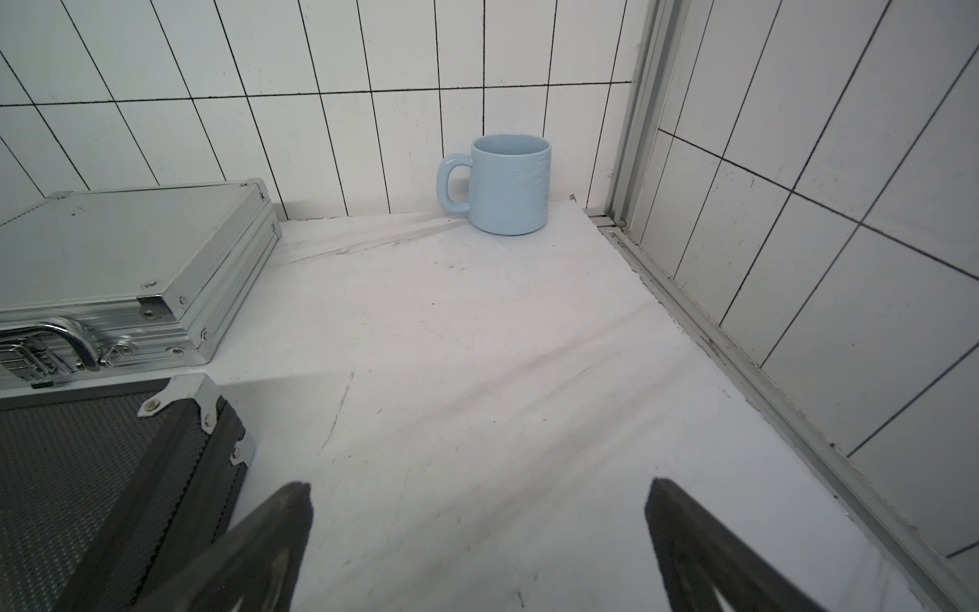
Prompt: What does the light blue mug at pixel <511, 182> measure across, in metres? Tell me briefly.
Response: Close to 0.130 metres.

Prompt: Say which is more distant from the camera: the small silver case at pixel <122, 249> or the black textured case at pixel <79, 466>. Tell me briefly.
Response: That's the small silver case.

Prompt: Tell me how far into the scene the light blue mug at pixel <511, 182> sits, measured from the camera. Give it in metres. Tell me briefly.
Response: The camera is 0.374 metres from the light blue mug at pixel <511, 182>.

